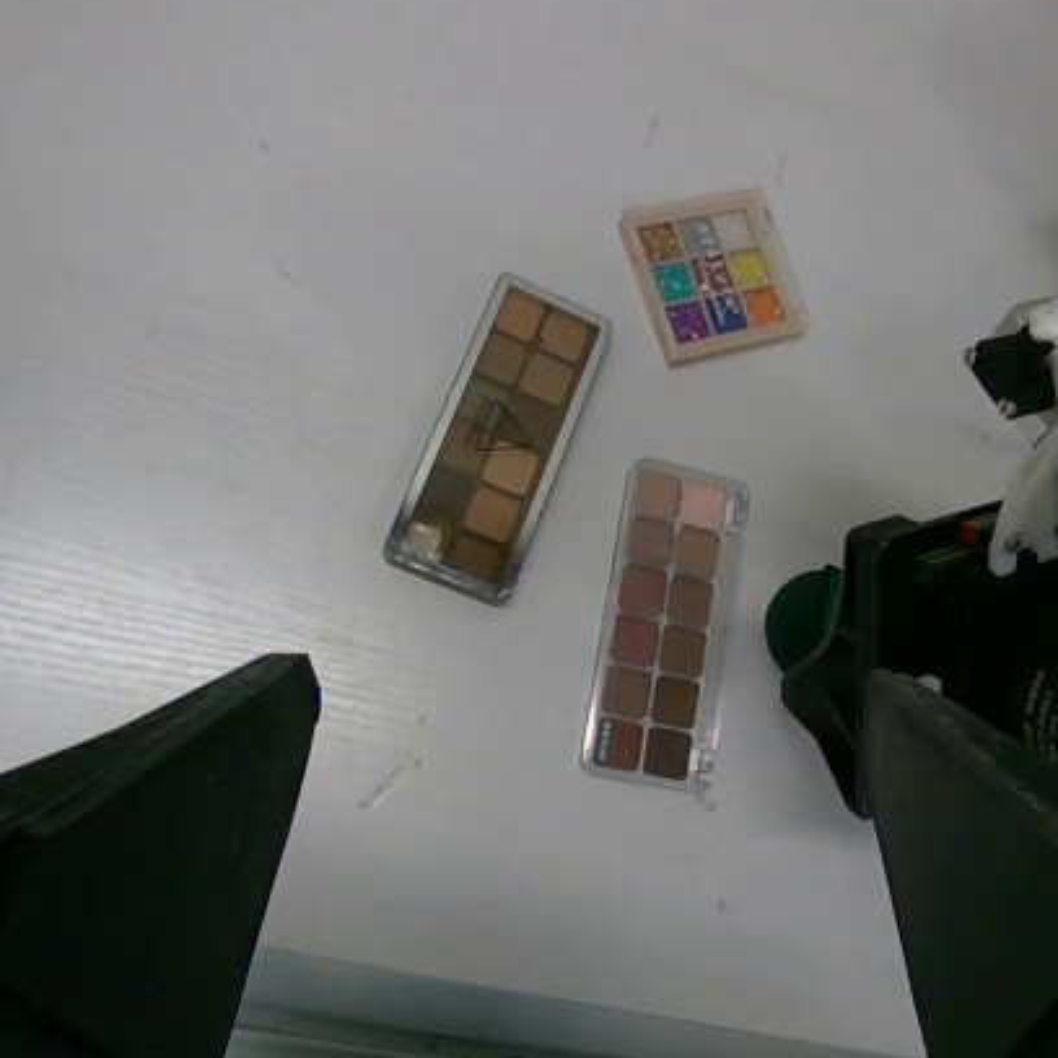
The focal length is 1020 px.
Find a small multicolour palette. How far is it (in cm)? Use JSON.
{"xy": [717, 283], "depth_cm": 45.4}
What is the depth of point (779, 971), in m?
0.41
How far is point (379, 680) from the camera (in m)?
0.38
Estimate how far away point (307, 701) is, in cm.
15.3
